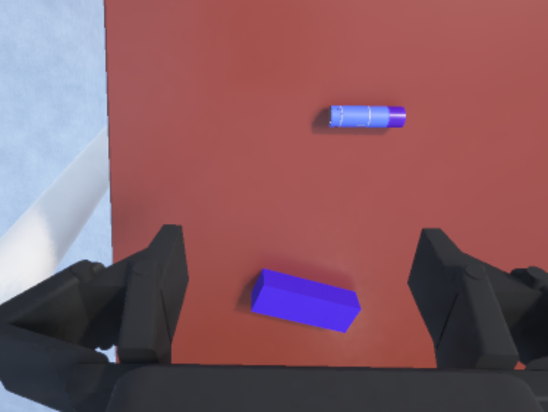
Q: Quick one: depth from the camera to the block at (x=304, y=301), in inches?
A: 12.8 in
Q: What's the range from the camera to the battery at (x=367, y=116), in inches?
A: 9.5 in
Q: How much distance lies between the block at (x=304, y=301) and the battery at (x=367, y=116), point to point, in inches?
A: 6.5 in
